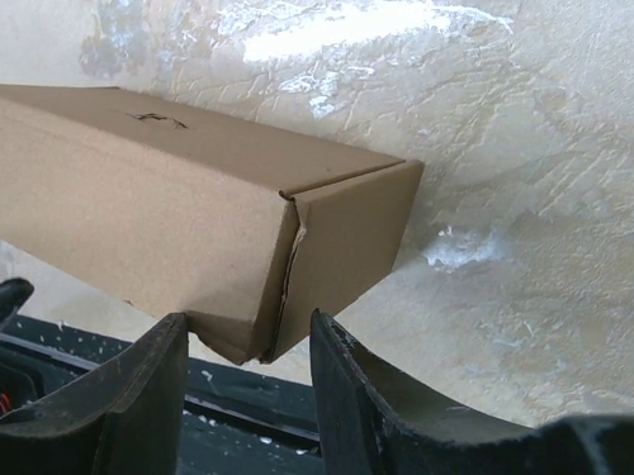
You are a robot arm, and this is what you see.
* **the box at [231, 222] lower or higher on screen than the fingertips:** Higher.
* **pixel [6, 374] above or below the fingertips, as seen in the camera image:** Below.
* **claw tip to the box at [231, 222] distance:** 3.2 centimetres.
